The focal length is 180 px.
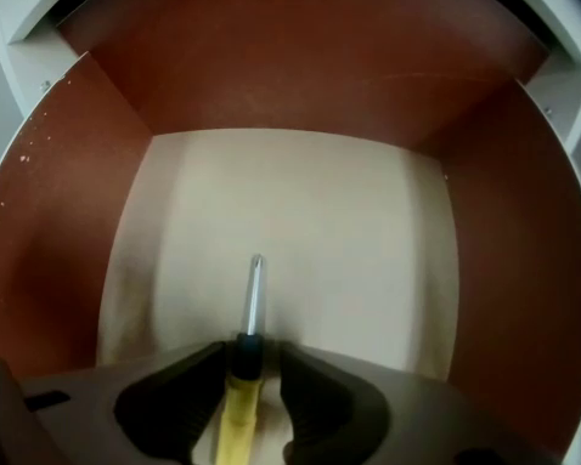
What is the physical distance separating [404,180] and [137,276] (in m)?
0.218

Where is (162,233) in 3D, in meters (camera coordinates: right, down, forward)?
(-0.095, -0.001, 0.117)

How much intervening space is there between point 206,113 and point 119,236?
12.7 cm

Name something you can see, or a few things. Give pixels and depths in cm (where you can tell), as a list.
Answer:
- screwdriver [233, 426]: 7.3 cm
- open brown drawer [34, 249]

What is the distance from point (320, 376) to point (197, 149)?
17.8cm

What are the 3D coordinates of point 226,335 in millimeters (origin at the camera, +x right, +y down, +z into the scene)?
(-38, 64, 98)

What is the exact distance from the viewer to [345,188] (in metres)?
0.132

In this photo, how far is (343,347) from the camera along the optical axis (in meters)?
0.099

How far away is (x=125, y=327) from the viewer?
9.3cm

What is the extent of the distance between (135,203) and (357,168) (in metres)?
0.184

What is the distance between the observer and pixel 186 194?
0.128m

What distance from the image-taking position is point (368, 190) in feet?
0.436

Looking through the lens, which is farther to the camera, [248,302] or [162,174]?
[162,174]

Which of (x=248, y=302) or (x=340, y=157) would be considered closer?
(x=248, y=302)

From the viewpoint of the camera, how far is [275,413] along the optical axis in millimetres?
84

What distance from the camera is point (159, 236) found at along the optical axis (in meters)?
0.117

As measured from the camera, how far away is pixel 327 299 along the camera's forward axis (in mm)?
109

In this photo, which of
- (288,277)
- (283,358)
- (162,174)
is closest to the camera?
(283,358)
